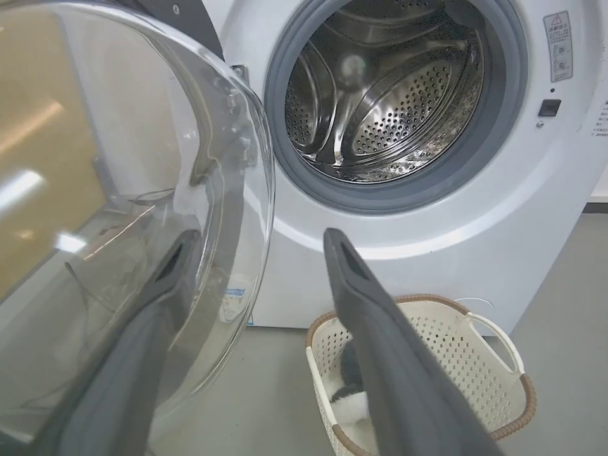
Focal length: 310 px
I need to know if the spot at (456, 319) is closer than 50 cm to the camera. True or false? False
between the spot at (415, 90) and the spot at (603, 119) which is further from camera That would be the spot at (415, 90).
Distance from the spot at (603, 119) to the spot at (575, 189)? Estimated: 10.4 cm.
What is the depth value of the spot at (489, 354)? That's 53.5 cm.
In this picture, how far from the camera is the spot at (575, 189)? The camera is 48.0 cm from the spot at (575, 189).
